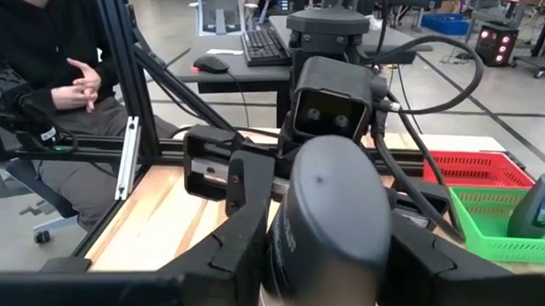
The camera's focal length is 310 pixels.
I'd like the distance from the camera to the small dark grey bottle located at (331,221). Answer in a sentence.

Along the camera's viewing axis, the small dark grey bottle located at (331,221) is 7 cm out.

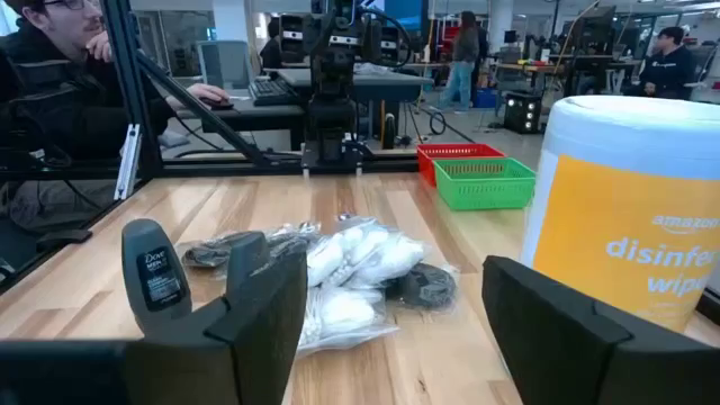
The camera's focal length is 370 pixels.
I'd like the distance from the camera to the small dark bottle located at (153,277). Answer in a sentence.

Along the camera's viewing axis, the small dark bottle located at (153,277) is 30 cm out.

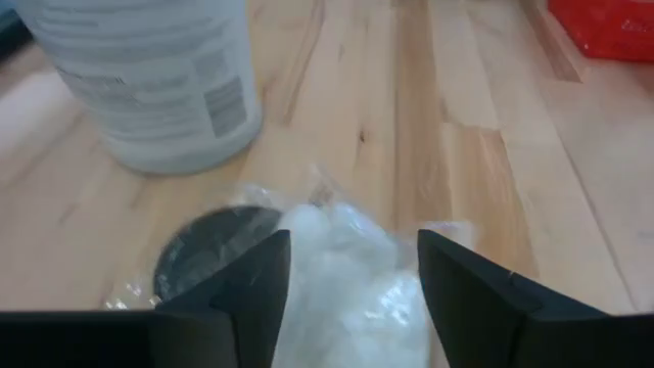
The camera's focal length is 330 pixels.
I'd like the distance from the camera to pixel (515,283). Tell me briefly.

Along the camera's viewing axis, pixel (515,283) is 7 cm out.

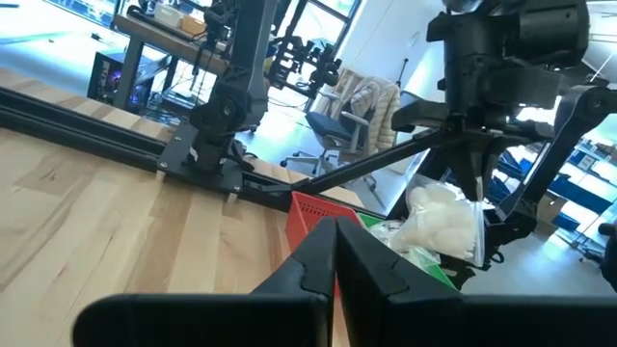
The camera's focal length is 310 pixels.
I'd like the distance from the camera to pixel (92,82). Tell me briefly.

Along the camera's viewing axis, pixel (92,82) is 201 cm out.

